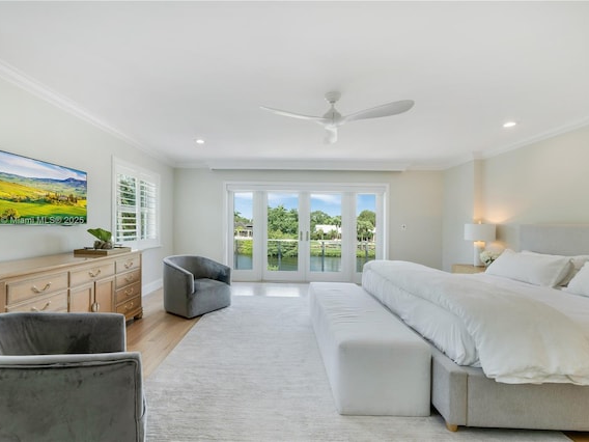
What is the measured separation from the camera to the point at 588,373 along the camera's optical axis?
66.3 inches

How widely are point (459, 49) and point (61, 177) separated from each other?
3776 mm

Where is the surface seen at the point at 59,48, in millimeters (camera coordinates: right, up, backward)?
(-1695, 1243, -1978)

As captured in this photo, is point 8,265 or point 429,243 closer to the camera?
point 8,265

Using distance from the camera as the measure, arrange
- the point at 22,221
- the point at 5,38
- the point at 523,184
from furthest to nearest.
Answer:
1. the point at 523,184
2. the point at 22,221
3. the point at 5,38

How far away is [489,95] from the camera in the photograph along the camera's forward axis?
9.27 feet

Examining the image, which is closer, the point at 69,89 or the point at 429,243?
the point at 69,89

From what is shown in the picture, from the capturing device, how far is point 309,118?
2.62 m

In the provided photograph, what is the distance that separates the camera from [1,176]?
224 cm

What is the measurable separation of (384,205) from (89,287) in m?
5.33

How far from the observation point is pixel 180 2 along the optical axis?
1.58 m

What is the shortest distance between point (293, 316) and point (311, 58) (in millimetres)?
3056

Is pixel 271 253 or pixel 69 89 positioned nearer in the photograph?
pixel 69 89

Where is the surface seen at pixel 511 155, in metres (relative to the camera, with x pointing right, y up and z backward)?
(3.35, 1.02, -4.54)

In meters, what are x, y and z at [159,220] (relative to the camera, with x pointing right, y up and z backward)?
(-2.57, 0.01, -5.27)

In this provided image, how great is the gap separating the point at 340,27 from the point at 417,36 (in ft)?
1.72

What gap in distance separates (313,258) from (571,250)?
13.1ft

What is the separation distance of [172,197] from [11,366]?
5251 mm

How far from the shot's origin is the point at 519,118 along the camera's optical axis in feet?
11.3

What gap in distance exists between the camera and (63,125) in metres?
2.97

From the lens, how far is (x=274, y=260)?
624 centimetres

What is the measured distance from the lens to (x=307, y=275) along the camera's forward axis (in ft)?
20.4

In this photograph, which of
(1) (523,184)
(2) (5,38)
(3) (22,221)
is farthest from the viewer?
(1) (523,184)
